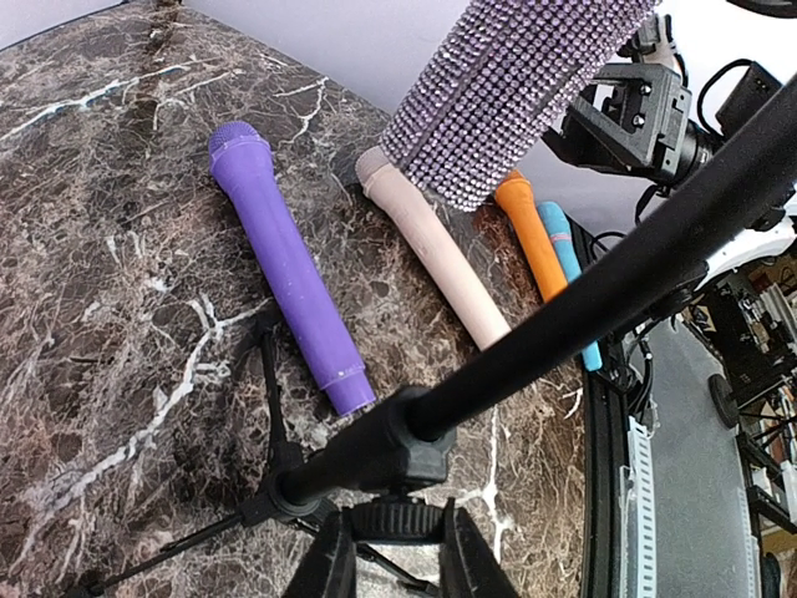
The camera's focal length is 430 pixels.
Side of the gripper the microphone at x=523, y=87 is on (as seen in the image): right
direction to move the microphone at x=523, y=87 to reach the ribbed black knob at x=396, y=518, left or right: left
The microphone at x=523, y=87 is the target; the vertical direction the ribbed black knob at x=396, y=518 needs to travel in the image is up.
